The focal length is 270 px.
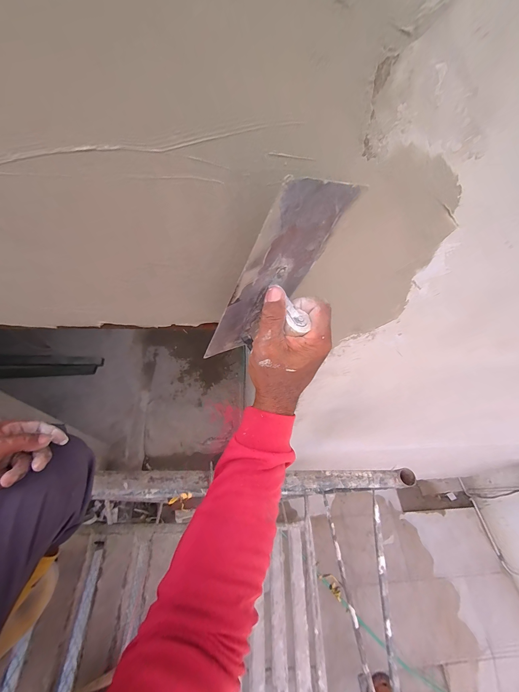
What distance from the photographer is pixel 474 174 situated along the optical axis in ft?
0.82

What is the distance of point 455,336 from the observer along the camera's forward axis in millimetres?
507

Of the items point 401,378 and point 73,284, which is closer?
point 73,284

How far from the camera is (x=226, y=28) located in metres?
0.24

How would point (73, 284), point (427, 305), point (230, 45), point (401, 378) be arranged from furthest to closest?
point (401, 378) > point (427, 305) > point (73, 284) > point (230, 45)

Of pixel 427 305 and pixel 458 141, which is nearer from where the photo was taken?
pixel 458 141

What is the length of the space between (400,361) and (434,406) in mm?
454

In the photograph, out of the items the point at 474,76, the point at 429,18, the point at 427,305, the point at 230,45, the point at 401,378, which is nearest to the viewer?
the point at 429,18

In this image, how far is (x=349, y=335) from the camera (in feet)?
1.54

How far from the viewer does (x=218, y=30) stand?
23.8cm

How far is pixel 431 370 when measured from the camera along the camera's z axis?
2.140 ft

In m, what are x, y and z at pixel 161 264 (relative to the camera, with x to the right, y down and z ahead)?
(-0.115, -0.095, 0.313)

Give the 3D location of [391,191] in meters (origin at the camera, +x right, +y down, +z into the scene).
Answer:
(0.128, -0.150, 0.258)

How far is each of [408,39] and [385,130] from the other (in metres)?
0.05

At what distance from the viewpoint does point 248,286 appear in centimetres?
27.0

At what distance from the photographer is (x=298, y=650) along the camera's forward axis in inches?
44.49

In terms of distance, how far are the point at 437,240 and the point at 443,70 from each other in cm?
16.3

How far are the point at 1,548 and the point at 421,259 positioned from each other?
666mm

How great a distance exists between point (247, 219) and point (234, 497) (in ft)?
0.92

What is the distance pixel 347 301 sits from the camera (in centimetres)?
38.4

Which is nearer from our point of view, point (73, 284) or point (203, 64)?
point (203, 64)

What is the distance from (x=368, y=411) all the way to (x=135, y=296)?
2.677ft

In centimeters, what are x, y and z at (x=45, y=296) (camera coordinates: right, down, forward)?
(-28.6, -6.5, 35.5)
